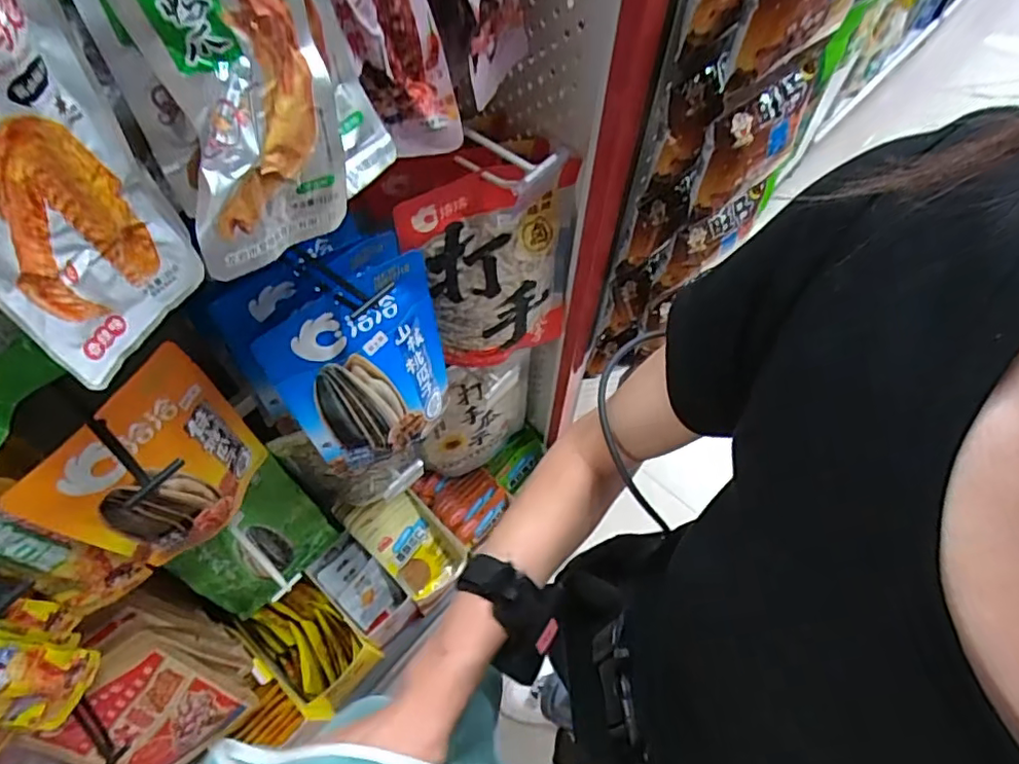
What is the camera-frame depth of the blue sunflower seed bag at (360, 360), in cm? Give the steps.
Edge pixels: (252, 358), (428, 281)
True size parallel to the image plane ≈ 17.6 cm
Size in pixels = √((428 - 252)² + (358 - 281)²) = 192 px
Focal length ≈ 600 px
Distance from the camera = focal length × true size / size in pixels = 600 × 17.6 / 192 = 55.0 cm
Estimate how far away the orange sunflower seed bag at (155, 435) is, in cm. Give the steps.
Edge pixels: (10, 518), (185, 353)
True size parallel to the image plane ≈ 20.3 cm
Size in pixels = √((185 - 10)² + (518 - 353)²) = 241 px
Distance from the camera = focal length × true size / size in pixels = 600 × 20.3 / 241 = 50.5 cm
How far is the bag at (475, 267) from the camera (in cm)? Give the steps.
Edge pixels: (471, 142), (470, 366)
True size parallel to the image plane ≈ 23.7 cm
Size in pixels = √((471 - 470)² + (366 - 142)²) = 224 px
Distance from the camera = focal length × true size / size in pixels = 600 × 23.7 / 224 = 63.5 cm
